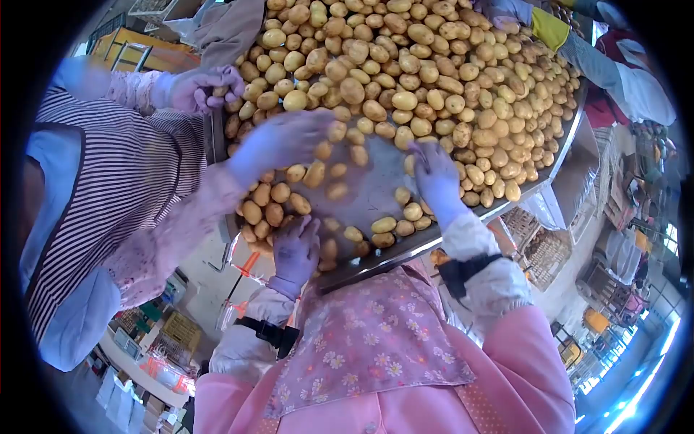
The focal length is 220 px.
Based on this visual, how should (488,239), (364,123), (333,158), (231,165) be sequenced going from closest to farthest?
(231,165), (488,239), (364,123), (333,158)

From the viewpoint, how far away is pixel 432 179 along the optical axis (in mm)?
357

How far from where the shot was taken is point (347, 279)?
19.83 inches

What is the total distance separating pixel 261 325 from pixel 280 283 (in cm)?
9.4

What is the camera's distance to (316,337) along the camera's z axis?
0.283 meters

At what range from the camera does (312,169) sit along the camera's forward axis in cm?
43.3

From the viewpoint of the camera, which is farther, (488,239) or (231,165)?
(488,239)

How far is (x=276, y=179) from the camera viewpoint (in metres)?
0.460

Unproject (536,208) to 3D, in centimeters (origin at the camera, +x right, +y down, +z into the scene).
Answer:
(62.0, -7.5, 57.8)

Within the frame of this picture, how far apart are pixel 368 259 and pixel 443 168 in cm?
29.1

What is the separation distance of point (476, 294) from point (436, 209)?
0.159 meters

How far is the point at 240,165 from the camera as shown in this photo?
0.859ft

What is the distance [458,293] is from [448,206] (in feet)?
0.491

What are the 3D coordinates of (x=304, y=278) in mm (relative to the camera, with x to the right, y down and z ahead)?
(-104, 97, 425)

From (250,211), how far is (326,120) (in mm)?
266

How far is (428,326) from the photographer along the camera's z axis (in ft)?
0.914

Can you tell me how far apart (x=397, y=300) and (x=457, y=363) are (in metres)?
0.150

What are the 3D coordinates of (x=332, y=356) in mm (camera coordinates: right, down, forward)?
(-29, 150, 231)

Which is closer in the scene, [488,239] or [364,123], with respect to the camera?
[488,239]

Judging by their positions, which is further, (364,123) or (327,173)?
(327,173)

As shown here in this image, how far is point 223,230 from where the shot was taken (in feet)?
1.369

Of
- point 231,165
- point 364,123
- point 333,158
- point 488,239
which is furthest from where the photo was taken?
point 333,158

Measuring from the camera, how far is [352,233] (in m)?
0.497
